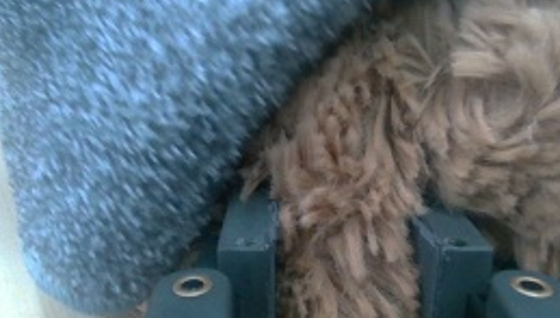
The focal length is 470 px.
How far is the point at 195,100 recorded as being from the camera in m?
0.08

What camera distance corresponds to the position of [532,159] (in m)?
0.08

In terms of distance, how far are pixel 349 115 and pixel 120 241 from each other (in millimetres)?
50

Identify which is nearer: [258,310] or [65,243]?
[258,310]

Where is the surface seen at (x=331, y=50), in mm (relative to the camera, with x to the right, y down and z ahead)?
(9, -19, 86)

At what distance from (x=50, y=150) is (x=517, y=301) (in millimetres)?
89

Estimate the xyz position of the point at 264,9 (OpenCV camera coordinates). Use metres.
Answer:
(-0.002, -0.024, 0.078)

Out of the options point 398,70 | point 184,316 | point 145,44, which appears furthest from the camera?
point 145,44

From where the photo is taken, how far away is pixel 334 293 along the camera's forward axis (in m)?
0.08

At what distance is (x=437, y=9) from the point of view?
0.271 ft

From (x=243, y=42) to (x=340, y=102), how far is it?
20 mm

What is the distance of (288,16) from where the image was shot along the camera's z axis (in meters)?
0.08

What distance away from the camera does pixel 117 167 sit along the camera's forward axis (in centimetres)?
8.9

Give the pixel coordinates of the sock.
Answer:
(161, 63)

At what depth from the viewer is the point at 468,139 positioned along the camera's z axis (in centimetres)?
8.0

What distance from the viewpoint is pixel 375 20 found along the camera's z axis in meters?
0.09

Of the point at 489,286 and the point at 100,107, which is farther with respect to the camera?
the point at 100,107

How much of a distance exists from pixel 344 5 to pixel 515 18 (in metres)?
0.03
